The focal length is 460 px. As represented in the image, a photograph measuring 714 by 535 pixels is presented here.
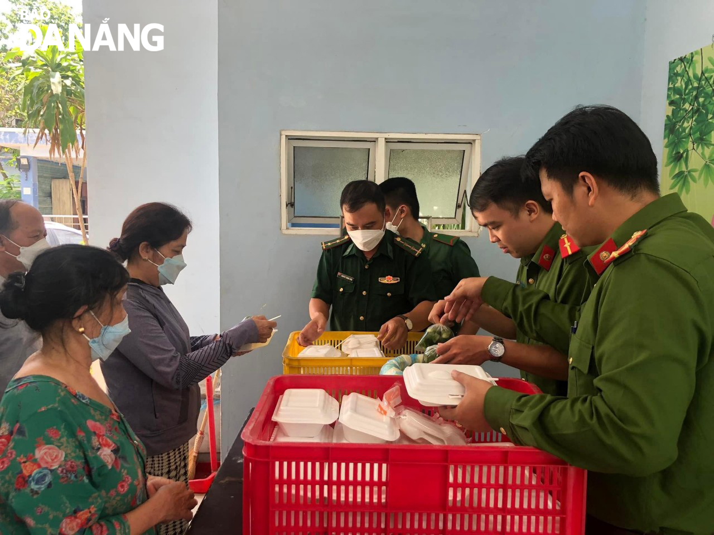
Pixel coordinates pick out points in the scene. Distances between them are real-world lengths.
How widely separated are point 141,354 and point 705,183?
2503 millimetres

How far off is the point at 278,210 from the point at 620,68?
224cm

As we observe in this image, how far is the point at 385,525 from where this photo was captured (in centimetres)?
81

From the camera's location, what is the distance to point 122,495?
1.00 metres

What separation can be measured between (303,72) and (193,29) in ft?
4.60

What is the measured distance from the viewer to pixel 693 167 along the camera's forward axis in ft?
7.26

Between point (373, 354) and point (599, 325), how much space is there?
2.97 ft

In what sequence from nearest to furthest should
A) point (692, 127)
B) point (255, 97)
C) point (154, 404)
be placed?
1. point (154, 404)
2. point (692, 127)
3. point (255, 97)

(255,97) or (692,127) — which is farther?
(255,97)

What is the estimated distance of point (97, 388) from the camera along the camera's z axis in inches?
44.1

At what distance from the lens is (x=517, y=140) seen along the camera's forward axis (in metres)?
2.83

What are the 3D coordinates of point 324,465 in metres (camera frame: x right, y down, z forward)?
(-0.06, 0.37, 0.85)

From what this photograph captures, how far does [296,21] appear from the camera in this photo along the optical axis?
106 inches

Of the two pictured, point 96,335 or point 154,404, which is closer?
point 96,335

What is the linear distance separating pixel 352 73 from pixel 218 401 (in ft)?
9.15

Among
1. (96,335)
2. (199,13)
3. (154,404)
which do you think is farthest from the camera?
(199,13)

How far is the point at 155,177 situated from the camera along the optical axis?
3.68 metres

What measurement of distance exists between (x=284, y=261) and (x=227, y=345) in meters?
1.18

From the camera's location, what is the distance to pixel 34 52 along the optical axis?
418 cm

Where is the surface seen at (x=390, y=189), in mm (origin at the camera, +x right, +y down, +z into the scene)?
(193, -448, 2627)

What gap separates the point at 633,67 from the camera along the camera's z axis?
2.77 metres

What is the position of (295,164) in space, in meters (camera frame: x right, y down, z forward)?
(-0.39, -0.66, 2.92)

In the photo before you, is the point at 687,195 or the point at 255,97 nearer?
the point at 687,195
